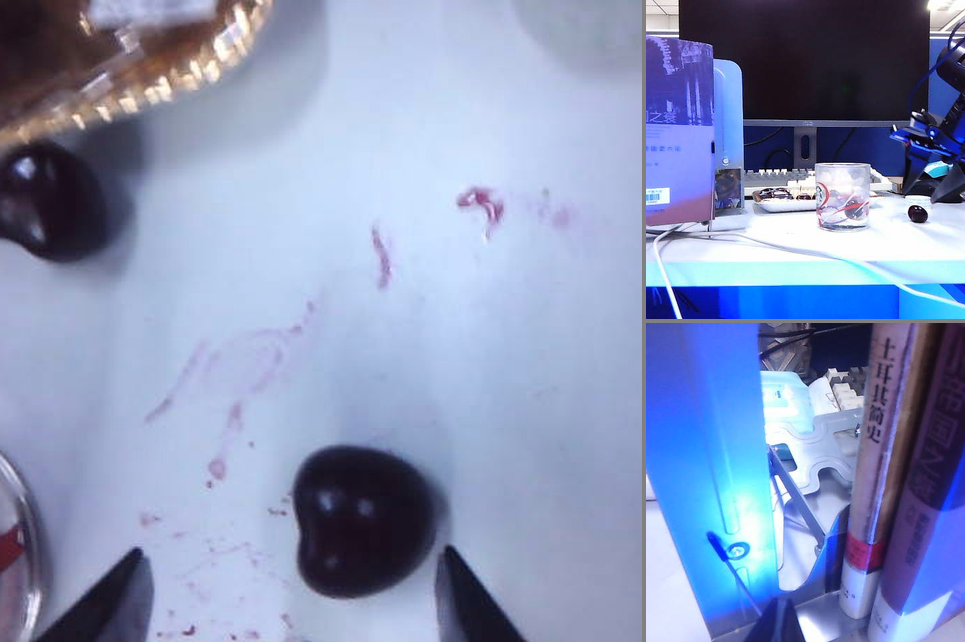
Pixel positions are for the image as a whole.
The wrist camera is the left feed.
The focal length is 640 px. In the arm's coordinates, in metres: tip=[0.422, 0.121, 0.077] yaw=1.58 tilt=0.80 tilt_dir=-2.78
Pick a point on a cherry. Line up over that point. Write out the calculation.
Cherry: pixel (361, 518)
Where the gripper would land: (348, 528)
Gap right in the image ~ 0.002 m
Gap up in the image ~ 0.002 m
Image right, in the arm's axes = (cos(yaw), sin(yaw)) = (cos(1.58), sin(1.58)) = (-0.009, 1.000)
Image up, in the arm's axes = (-sin(yaw), cos(yaw)) = (-1.000, -0.009)
Move = gap right * image right + gap up * image up = 0.002 * (-0.009, 1.000) + 0.002 * (-1.000, -0.009) = (-0.002, 0.002) m
Target = tip + move = (0.422, 0.121) + (-0.002, 0.002) = (0.420, 0.123) m
Distance to move = sqrt((-0.002)**2 + 0.002**2) = 0.003 m
Already lined up (within 0.02 m)? 0.003 < 0.02, so yes
